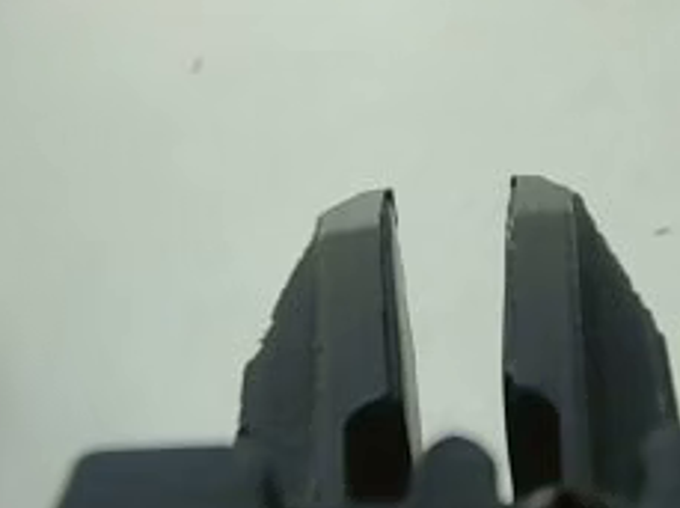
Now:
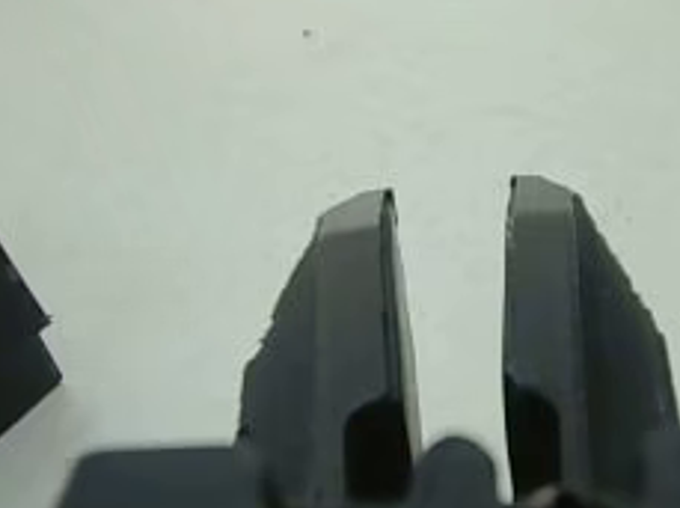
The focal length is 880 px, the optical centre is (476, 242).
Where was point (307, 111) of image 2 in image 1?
[211, 134]
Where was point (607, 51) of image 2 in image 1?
[508, 55]
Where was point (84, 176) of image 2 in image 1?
out of view
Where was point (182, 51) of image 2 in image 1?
[81, 83]
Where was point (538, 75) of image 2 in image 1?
[442, 83]
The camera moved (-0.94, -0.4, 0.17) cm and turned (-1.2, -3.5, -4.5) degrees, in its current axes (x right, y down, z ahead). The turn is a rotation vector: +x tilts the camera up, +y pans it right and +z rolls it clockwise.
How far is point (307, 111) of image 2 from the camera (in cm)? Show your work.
In image 1: (211, 134)
Lens distortion: small
Without the rotation = (211, 134) rotated by (1.2, 3.5, 4.5) degrees = (278, 99)
Shift in x = 278 − 307 = -29 px
Pixels from centre = 278 − 476 = -198 px
Depth = (focal length × move right − pixels from centre × move ahead) ÷ shift = (880 × (-0.94) − (-198) × 0.17) ÷ (-29) = (-827.2 − (-33.66)) ÷ (-29) = -793.54 ÷ (-29) = 27.4 cm
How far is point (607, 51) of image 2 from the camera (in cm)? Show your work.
In image 1: (508, 55)
Lens distortion: small
Without the rotation = (508, 55) rotated by (1.2, 3.5, 4.5) degrees = (578, 40)
Shift in x = 578 − 607 = -29 px
Pixels from centre = 578 − 476 = 102 px
Depth = (focal length × move right − pixels from centre × move ahead) ÷ shift = (880 × (-0.94) − 102 × 0.17) ÷ (-29) = (-827.2 − 17.34) ÷ (-29) = -844.54 ÷ (-29) = 29.1 cm
